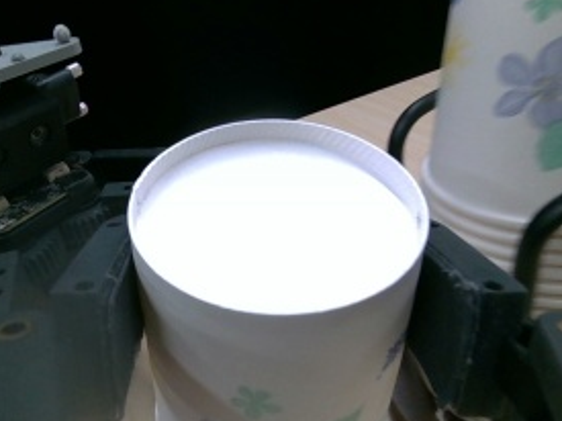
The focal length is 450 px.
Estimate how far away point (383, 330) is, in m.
0.07
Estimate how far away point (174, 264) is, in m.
0.07
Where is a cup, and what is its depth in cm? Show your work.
Pixel: (281, 213)
Edge pixels: (142, 290), (413, 290)
Span in the image = 413 − 142 = 271 px
Real span ≈ 4.7 cm
Depth = focal length × real span / span in the image = 450 × 4.7 / 271 = 7.8 cm
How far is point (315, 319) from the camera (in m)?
0.07
